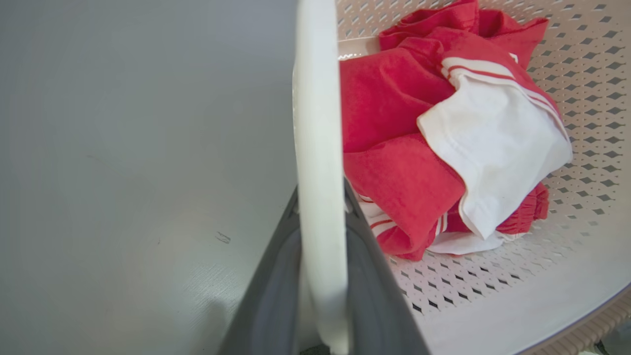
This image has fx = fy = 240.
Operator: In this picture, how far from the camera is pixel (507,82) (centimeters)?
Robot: Roughly 14 centimeters
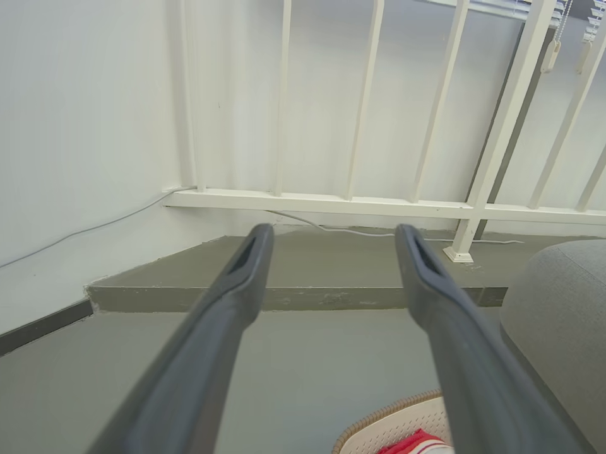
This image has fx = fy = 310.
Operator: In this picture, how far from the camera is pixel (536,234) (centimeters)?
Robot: Roughly 111 centimeters
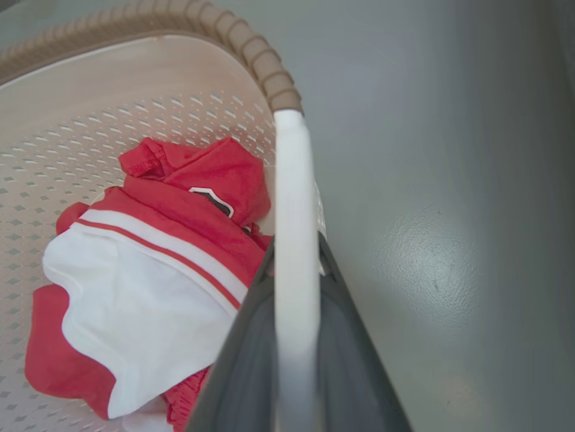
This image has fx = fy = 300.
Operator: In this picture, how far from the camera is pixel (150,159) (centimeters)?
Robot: Roughly 20 centimeters
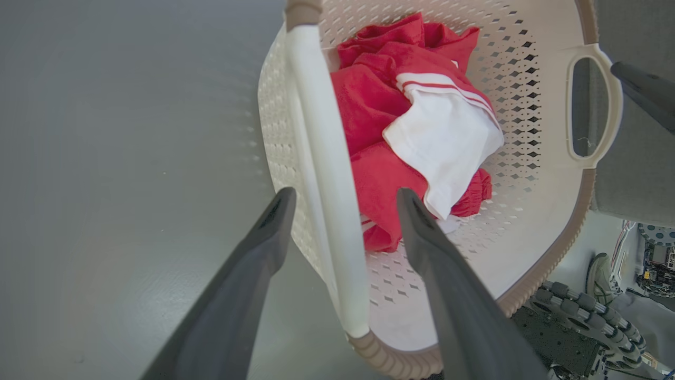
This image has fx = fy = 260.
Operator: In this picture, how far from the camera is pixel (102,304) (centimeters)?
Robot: Roughly 17 centimeters
